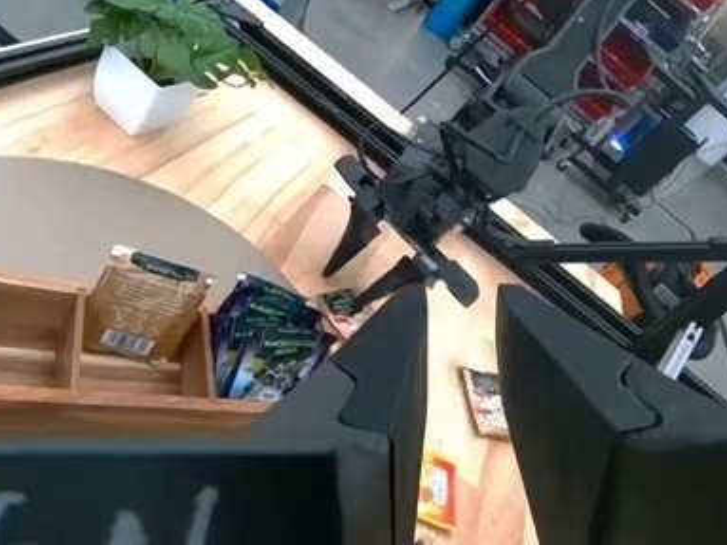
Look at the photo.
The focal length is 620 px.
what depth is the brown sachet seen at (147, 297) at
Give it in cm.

about 38.0 centimetres

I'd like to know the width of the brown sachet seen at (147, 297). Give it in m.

about 0.065 metres

